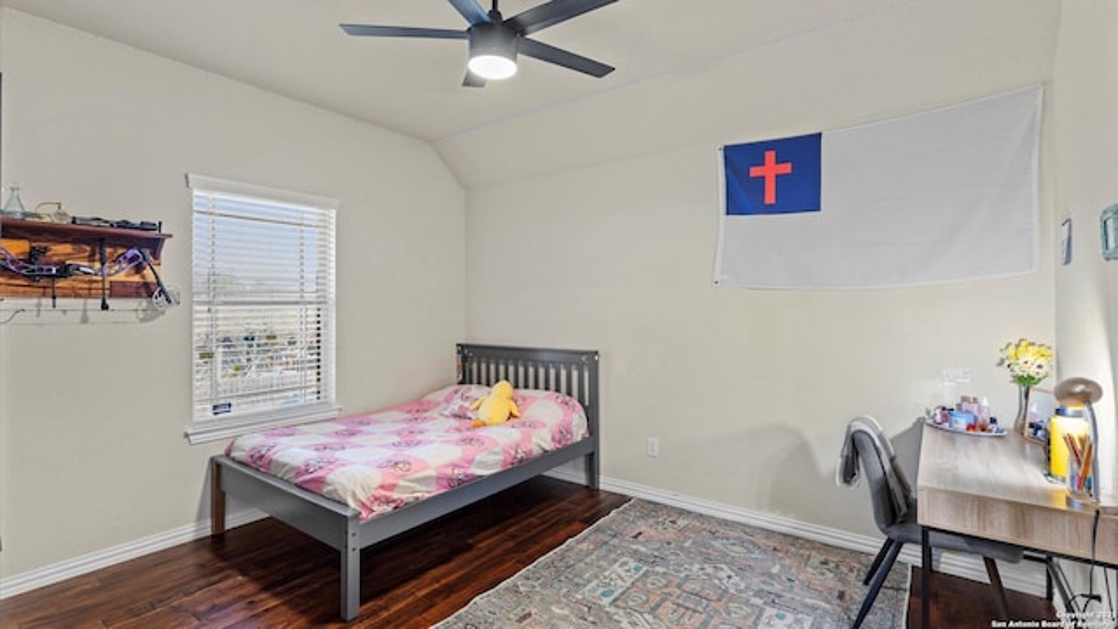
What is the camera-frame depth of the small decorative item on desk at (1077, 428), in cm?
164.5
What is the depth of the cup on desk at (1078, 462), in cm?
145.5
